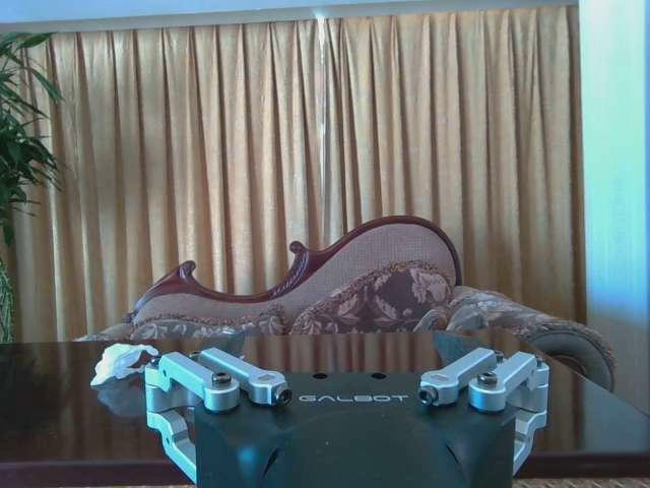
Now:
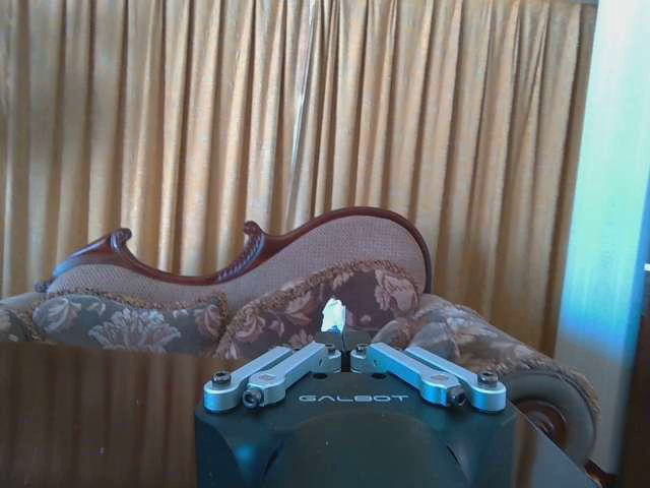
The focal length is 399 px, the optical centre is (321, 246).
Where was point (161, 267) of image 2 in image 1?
[220, 291]
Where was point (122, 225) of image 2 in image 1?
[181, 259]
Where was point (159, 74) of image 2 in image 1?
[198, 125]
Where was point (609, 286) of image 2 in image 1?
[626, 258]
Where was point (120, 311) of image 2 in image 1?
[198, 330]
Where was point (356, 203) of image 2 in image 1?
[384, 214]
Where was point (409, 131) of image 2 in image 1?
[423, 143]
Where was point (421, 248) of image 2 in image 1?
[448, 246]
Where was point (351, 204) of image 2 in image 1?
[380, 215]
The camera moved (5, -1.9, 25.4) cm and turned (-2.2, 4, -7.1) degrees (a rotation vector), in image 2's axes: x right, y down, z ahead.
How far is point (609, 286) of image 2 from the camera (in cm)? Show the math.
In image 1: (626, 258)
Lens distortion: small
With the camera's turn undone = (626, 258) rotated by (2.2, -4, 7.1) degrees = (581, 277)
Shift in x = 581 - 609 = -28 px
Pixels from centre = 581 - 321 = 260 px
Depth = (focal length * move right - pixels from centre * move ahead) / shift = (399 * 5 - 260 * 25.4) / (-28) = (1995 - 6604) / (-28) = -4609 / (-28) = 164.6 cm
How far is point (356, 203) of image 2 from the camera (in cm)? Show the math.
In image 1: (384, 214)
Lens distortion: small
With the camera's turn undone = (384, 214) rotated by (2.2, -4, 7.1) degrees = (360, 205)
Shift in x = 360 - 356 = 4 px, too small to triangulate
Depth by eye ~ 232.5 cm
